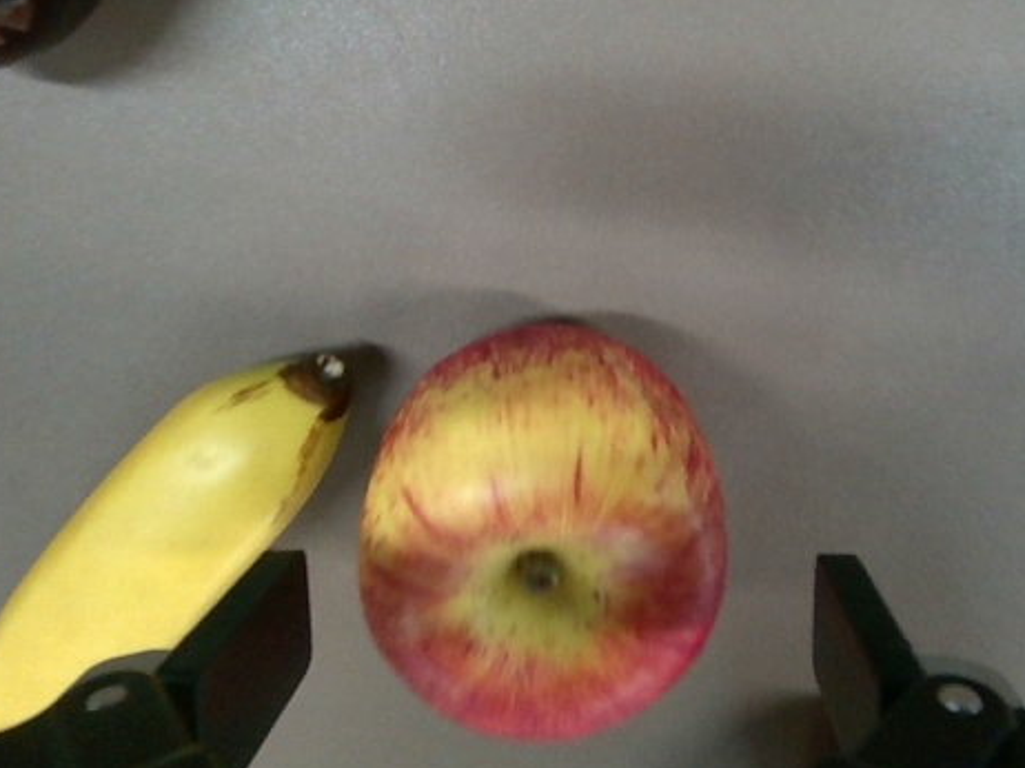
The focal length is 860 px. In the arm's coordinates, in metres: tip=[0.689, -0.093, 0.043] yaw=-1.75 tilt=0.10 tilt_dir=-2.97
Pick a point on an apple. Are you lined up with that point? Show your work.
Apple: pixel (542, 522)
Going straight down, the gripper lands at: (561, 601)
Error right in the picture: about -0.002 m
Error up in the picture: about 0.025 m
Picture right, in the arm's axes = (cos(yaw), sin(yaw)) = (cos(-1.75), sin(-1.75)) = (-0.178, -0.984)
Picture up, in the arm's axes = (-sin(yaw), cos(yaw)) = (0.984, -0.178)
Move = error right * picture right + error up * picture up = -0.002 * (-0.178, -0.984) + 0.025 * (0.984, -0.178) = (0.025, -0.002) m
Target = tip + move = (0.689, -0.093) + (0.025, -0.002) = (0.714, -0.095) m
Distance to move = sqrt(0.025^2 + (-0.002)^2) = 0.025 m
Lined up (within 0.02 m)? 0.025 >= 0.02, so no
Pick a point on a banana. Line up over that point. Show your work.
Banana: pixel (154, 542)
Going straight down, the gripper lands at: (561, 601)
Error right in the picture: about -0.083 m
Error up in the picture: about 0.007 m
Picture right, in the arm's axes = (cos(yaw), sin(yaw)) = (cos(-1.75), sin(-1.75)) = (-0.178, -0.984)
Picture up, in the arm's axes = (-sin(yaw), cos(yaw)) = (0.984, -0.178)
Move = error right * picture right + error up * picture up = -0.083 * (-0.178, -0.984) + 0.007 * (0.984, -0.178) = (0.022, 0.080) m
Target = tip + move = (0.689, -0.093) + (0.022, 0.080) = (0.711, -0.013) m
Distance to move = sqrt(0.022^2 + 0.080^2) = 0.083 m
Lined up before the move (within 0.02 m)? 0.083 >= 0.02, so no
